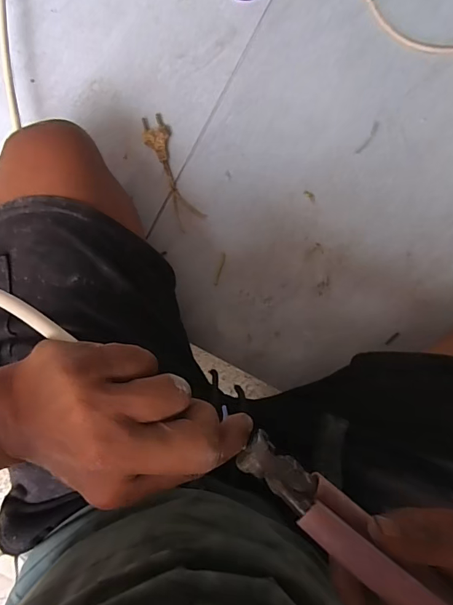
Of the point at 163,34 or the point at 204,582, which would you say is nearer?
the point at 204,582

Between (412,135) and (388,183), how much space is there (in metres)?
0.070

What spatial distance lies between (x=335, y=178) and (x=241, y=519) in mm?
420

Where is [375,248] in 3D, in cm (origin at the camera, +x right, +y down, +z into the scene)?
(19.5, -7.0, 55.9)

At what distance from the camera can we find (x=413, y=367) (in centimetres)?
44.1

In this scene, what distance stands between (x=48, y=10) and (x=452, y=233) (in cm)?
58.8

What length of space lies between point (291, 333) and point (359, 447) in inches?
7.21

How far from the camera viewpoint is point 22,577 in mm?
334

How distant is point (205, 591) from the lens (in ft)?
0.813

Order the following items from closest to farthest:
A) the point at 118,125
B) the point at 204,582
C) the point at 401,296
the point at 204,582, the point at 118,125, the point at 401,296

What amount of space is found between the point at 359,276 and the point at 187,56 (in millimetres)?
361

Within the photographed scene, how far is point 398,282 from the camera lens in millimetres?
566

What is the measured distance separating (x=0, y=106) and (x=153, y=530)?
0.516 metres

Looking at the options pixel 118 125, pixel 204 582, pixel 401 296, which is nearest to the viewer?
pixel 204 582

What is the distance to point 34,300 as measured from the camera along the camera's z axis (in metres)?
0.351

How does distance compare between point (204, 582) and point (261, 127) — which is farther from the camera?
point (261, 127)

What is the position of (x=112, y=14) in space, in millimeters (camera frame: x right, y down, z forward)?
(-144, -362, 515)

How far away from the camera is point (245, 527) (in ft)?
0.997

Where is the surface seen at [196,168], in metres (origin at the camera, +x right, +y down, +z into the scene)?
(-0.039, -0.171, 0.531)

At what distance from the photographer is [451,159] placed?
0.565m

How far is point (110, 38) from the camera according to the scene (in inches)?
20.26

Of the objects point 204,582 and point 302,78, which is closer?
point 204,582

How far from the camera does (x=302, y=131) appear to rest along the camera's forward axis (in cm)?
54.3
